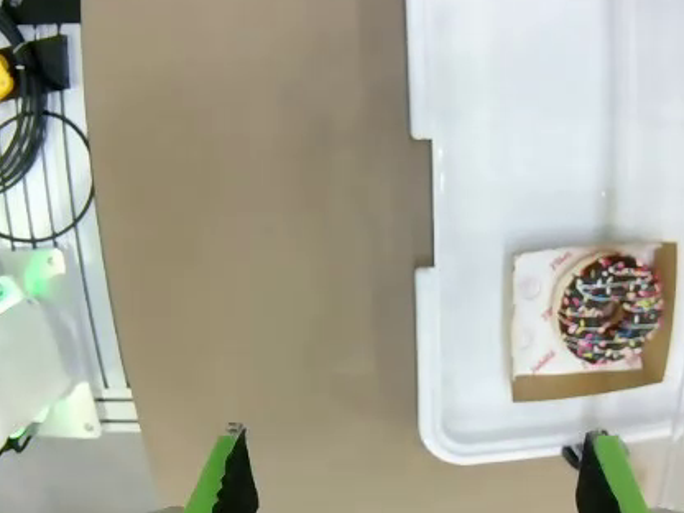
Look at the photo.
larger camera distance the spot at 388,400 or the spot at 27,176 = The spot at 27,176
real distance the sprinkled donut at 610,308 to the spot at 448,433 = 17.5 cm
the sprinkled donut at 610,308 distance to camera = 44.1 cm
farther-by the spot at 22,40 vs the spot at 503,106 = 10.4 cm
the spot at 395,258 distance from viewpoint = 47.1 cm
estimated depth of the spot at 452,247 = 45.8 cm
